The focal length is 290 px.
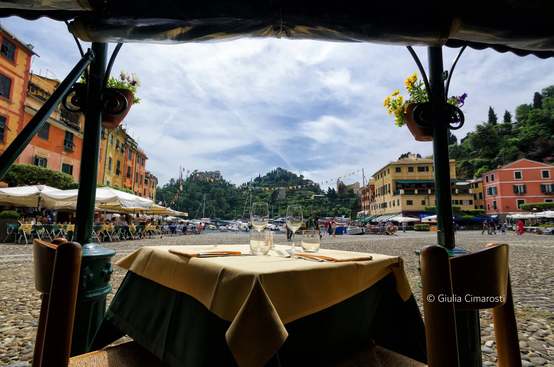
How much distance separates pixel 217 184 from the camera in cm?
7631

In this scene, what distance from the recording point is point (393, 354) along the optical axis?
149 centimetres

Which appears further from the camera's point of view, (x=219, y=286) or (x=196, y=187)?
(x=196, y=187)

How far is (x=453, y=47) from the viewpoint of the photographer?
99.3 inches

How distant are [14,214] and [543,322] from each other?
52.8 feet

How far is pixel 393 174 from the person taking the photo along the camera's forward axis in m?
49.9

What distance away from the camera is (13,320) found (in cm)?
297

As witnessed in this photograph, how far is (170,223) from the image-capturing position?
34.6 meters

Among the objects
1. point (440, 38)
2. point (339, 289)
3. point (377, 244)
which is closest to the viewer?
point (339, 289)

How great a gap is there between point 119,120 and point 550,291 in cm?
634

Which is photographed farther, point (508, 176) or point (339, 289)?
point (508, 176)

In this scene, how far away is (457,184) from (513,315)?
2356 inches

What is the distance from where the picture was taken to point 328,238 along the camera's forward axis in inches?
784

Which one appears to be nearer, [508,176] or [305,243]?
[305,243]

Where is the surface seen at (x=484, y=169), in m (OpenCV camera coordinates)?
(39.13, -2.58, 54.19)

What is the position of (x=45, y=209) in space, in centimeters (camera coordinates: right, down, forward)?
(-1449, 162, 1798)

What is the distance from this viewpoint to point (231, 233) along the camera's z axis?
118ft

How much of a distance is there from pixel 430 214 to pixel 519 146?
91.3 feet

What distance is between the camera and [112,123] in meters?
2.29

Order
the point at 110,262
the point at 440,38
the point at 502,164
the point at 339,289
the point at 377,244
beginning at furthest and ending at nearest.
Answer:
the point at 502,164 > the point at 377,244 > the point at 110,262 > the point at 440,38 > the point at 339,289

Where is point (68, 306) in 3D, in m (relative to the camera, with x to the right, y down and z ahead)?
(-0.63, 0.37, 0.86)

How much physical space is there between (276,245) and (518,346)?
1399 mm

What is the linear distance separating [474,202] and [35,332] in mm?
61610
